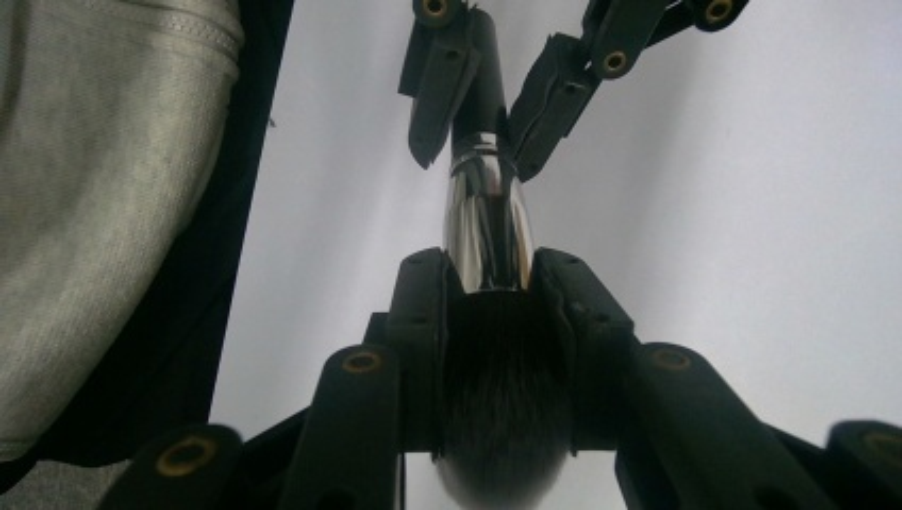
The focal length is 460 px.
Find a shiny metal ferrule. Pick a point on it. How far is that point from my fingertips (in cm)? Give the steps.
Where the fingertips would meet: pixel (486, 282), depth ≈ 11.2 cm
Shiny metal ferrule: pixel (486, 219), depth ≈ 8.6 cm
Ahead = object depth − fingertip depth = 8.6 − 11.2 = -2.6 cm
Right of the fingertips ≈ -0.2 cm
Down from the fingertips ≈ -1.3 cm
Straight-line distance = √(ahead² + right² + down²) = √((-2.6)² + (-0.2)² + (-1.3)²) = 2.9 cm
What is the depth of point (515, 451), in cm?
7.2
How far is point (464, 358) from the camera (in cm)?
7.7
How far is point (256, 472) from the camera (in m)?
0.061
